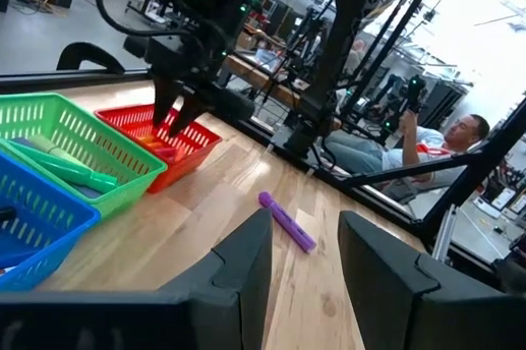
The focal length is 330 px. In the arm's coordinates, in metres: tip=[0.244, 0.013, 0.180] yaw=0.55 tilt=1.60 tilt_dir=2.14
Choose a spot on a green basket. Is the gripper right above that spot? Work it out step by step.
Green basket: pixel (19, 115)
Where the gripper would land: below the image
Gap right in the image ~ -0.232 m
Gap up in the image ~ 0.222 m
Image right, in the arm's axes = (cos(yaw), sin(yaw)) = (cos(0.55), sin(0.55)) = (0.853, 0.523)
Image up, in the arm's axes = (-sin(yaw), cos(yaw)) = (-0.523, 0.853)
Move = gap right * image right + gap up * image up = -0.232 * (0.853, 0.523) + 0.222 * (-0.523, 0.853) = (-0.314, 0.068) m
Target = tip + move = (0.244, 0.013) + (-0.314, 0.068) = (-0.070, 0.081) m
Distance to move = sqrt((-0.314)**2 + 0.068**2) = 0.321 m
Lined up (within 0.02 m)? 0.321 >= 0.02, so no
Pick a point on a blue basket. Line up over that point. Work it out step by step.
Blue basket: pixel (4, 185)
Where the gripper would land: below the image
Gap right in the image ~ -0.170 m
Gap up in the image ~ 0.129 m
Image right, in the arm's axes = (cos(yaw), sin(yaw)) = (cos(0.55), sin(0.55)) = (0.853, 0.523)
Image up, in the arm's axes = (-sin(yaw), cos(yaw)) = (-0.523, 0.853)
Move = gap right * image right + gap up * image up = -0.170 * (0.853, 0.523) + 0.129 * (-0.523, 0.853) = (-0.212, 0.021) m
Target = tip + move = (0.244, 0.013) + (-0.212, 0.021) = (0.032, 0.034) m
Distance to move = sqrt((-0.212)**2 + 0.021**2) = 0.213 m
Lined up before the move (within 0.02 m)? 0.213 >= 0.02, so no
